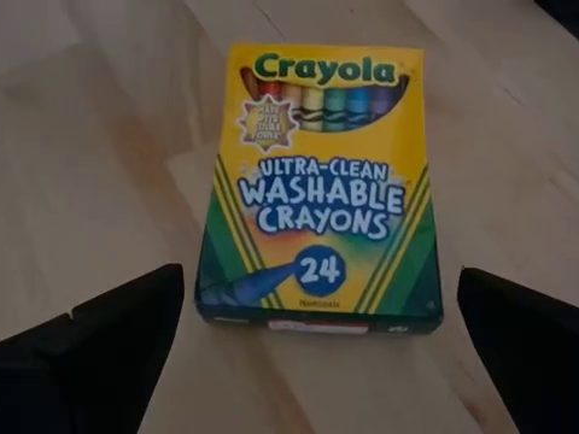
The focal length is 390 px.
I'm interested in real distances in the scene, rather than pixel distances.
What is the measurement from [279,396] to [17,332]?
91 millimetres

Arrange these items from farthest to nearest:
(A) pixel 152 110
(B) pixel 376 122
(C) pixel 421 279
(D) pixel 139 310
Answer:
(A) pixel 152 110
(B) pixel 376 122
(C) pixel 421 279
(D) pixel 139 310

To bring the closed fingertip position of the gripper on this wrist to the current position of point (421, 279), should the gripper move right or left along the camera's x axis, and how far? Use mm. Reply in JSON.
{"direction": "right", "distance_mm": 27}

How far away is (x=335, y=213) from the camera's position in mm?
120

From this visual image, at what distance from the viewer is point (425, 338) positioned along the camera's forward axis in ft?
0.432

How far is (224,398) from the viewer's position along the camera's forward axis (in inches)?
4.92

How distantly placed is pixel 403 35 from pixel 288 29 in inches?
2.11

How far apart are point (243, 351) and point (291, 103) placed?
86 millimetres

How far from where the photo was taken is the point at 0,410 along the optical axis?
47 millimetres

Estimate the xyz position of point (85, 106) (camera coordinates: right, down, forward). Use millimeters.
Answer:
(-87, -47, 167)

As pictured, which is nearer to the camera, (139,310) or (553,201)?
(139,310)

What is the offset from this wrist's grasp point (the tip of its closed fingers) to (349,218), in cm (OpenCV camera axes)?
(0.7, -2.0, 1.1)

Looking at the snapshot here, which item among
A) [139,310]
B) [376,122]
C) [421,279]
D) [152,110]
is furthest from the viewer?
[152,110]

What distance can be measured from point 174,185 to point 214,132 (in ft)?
0.092

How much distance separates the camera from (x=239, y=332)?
133mm

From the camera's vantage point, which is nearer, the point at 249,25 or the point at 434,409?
the point at 434,409

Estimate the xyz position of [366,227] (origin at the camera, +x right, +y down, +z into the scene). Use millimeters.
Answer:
(23, 3, 119)

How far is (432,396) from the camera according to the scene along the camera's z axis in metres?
0.125

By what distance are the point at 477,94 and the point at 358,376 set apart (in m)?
0.129

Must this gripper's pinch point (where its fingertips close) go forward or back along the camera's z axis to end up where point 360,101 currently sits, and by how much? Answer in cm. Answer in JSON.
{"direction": "forward", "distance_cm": 2.5}

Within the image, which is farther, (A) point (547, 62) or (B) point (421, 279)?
(A) point (547, 62)

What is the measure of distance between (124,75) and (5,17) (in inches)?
2.80

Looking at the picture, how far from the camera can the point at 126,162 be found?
0.156 meters

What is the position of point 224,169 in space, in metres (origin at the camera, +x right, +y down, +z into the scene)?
(-0.021, -0.015, 0.126)

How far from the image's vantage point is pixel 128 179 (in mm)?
153

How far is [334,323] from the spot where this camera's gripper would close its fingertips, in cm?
1.1

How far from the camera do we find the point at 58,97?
16.9 centimetres
